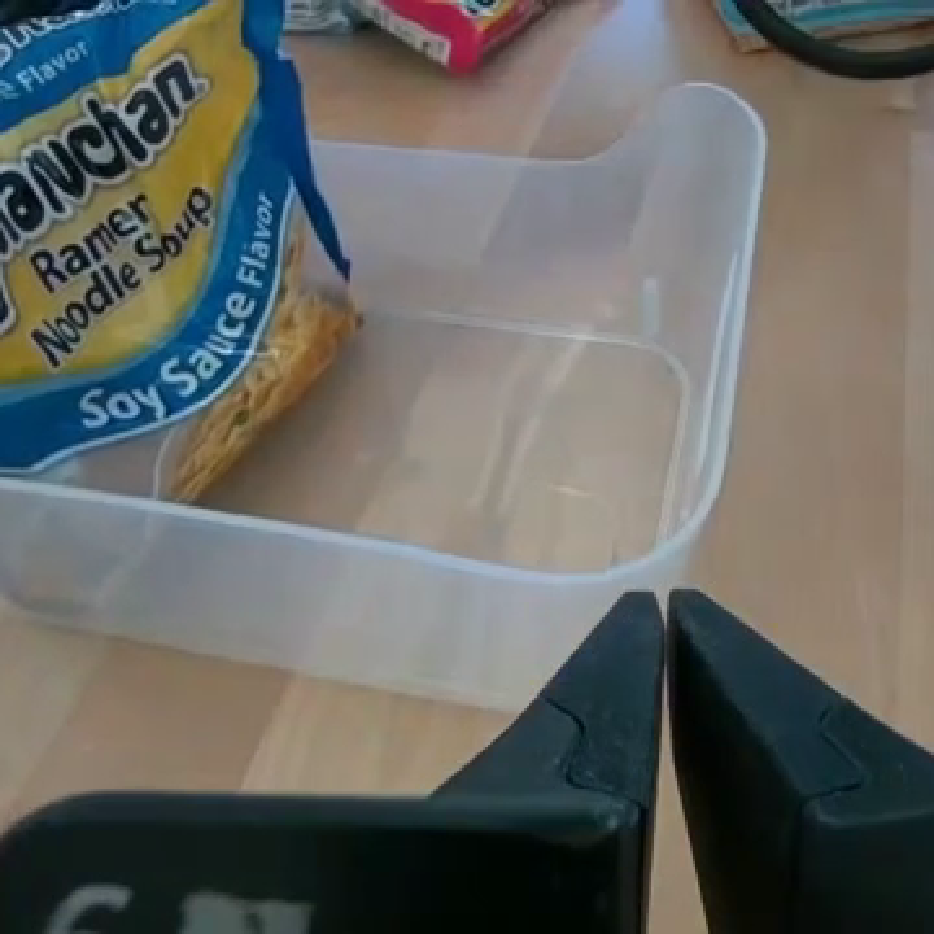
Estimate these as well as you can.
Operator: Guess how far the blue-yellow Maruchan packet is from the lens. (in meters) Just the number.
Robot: 0.168
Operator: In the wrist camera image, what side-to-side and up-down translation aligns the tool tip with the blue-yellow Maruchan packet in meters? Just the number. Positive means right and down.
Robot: (-0.119, -0.031)
